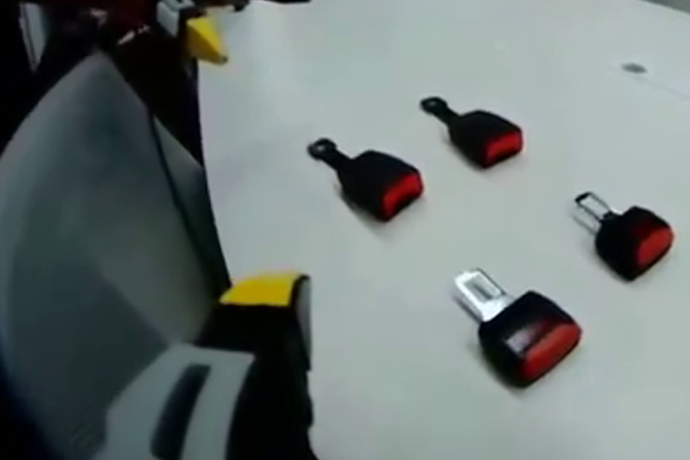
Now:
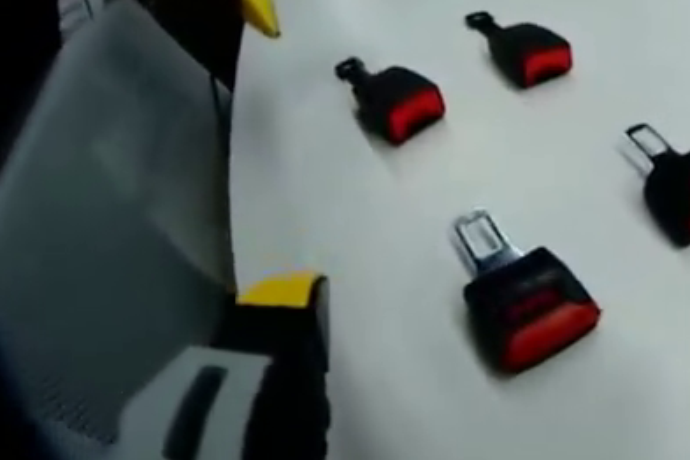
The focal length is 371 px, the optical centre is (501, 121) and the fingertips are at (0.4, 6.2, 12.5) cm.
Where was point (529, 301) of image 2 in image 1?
[530, 328]
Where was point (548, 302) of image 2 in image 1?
[546, 327]
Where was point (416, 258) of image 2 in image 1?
[427, 311]
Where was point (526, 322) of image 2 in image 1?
[531, 344]
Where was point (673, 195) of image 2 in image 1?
[618, 245]
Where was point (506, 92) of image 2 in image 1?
[469, 171]
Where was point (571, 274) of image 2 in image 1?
[557, 306]
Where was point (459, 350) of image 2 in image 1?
[479, 375]
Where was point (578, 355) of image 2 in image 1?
[570, 367]
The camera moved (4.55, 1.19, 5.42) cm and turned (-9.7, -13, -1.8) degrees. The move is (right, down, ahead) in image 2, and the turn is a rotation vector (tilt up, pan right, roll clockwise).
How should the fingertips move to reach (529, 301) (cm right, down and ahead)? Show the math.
Same point in image 1: (530, 328)
Lens distortion: large, but it mostly cancels out here
Corrected for the turn = (530, 328) rotated by (9.7, 13, 1.8) degrees = (607, 260)
Shift in x = 607 - 529 = 78 px
Pixels from centre = 607 - 501 = 106 px
Depth = (focal length × move right - pixels from centre × move ahead) / shift = (371 × 4.55 - 106 × 5.42) / 78 = (1688.05 - 574.52) / 78 = 1113.53 / 78 = 14.3 cm
Right of the camera ≈ 1.2 cm
Down from the camera ≈ 7.6 cm
From the fingertips = (right, down, depth) - fingertips = (1.2, 7.6, 14.3) - (0.4, 6.2, 12.5) = (0.8, 1.4, 1.8) cm
Between the fingers? no
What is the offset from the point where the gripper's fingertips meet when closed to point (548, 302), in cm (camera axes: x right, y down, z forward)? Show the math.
Same point in image 1: (546, 327)
Lens distortion: large, but it mostly cancels out here
Corrected for the turn = (546, 327) rotated by (9.7, 13, 1.8) degrees = (623, 262)
Shift in x = 623 - 548 = 75 px
Pixels from centre = 623 - 501 = 122 px
Depth = (focal length × move right - pixels from centre × move ahead) / shift = (371 × 4.55 - 122 × 5.42) / 75 = (1688.05 - 661.24) / 75 = 1026.81 / 75 = 13.7 cm
Right of the camera ≈ 1.9 cm
Down from the camera ≈ 7.4 cm
From the fingertips = (right, down, depth) - fingertips = (1.9, 7.4, 13.7) - (0.4, 6.2, 12.5) = (1.5, 1.2, 1.2) cm
Between the fingers? maybe
